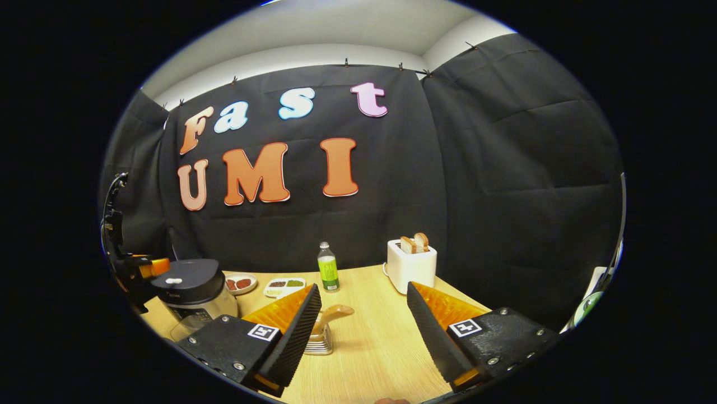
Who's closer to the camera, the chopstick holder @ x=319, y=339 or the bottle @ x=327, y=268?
chopstick holder
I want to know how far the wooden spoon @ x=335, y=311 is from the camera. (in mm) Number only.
236
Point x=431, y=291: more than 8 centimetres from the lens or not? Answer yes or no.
Yes.
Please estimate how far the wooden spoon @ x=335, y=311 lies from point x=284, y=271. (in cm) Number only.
67.7
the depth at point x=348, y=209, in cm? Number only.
82.5
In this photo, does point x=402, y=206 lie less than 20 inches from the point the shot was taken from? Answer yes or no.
No.
